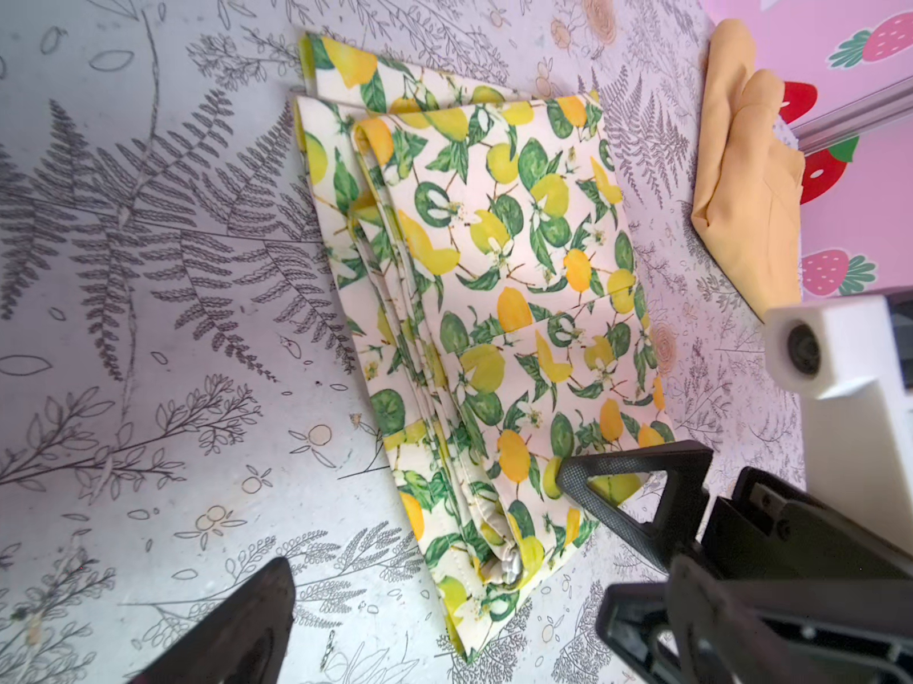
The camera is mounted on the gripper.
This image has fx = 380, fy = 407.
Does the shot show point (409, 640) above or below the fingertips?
Below

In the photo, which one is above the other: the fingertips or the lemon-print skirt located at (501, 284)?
The lemon-print skirt located at (501, 284)

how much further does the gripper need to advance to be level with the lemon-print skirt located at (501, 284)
12 centimeters

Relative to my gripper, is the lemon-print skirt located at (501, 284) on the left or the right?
Right

